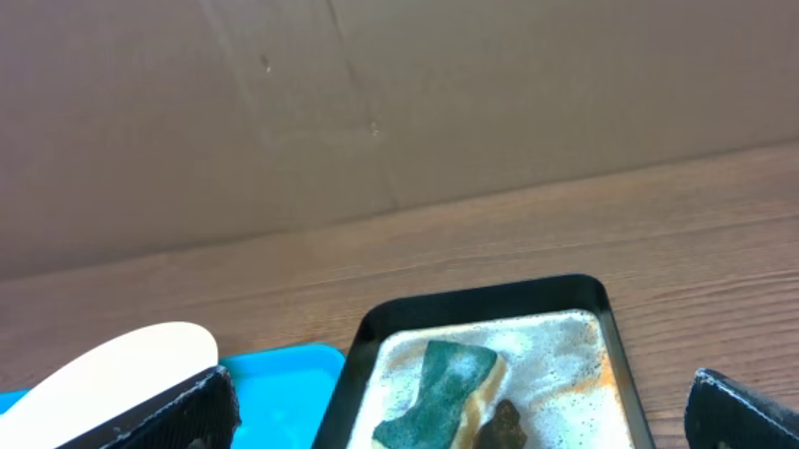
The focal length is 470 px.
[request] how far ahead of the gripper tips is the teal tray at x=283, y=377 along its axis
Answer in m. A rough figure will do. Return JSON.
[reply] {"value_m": 0.23}
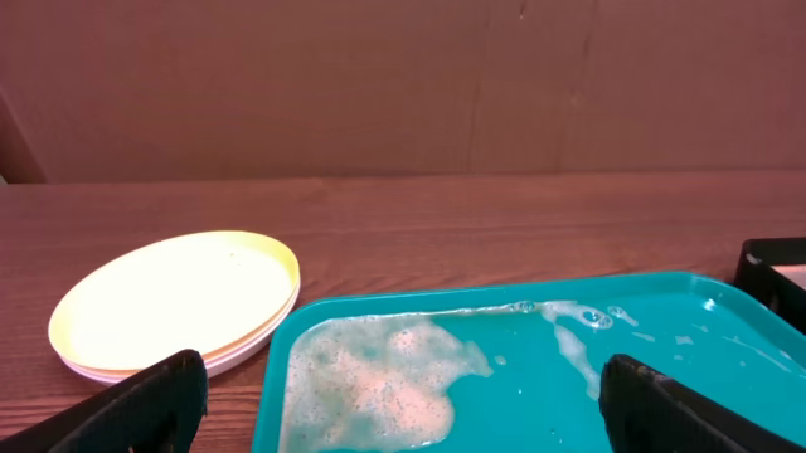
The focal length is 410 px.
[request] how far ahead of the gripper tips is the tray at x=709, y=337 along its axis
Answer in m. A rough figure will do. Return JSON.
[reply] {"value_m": 0.19}
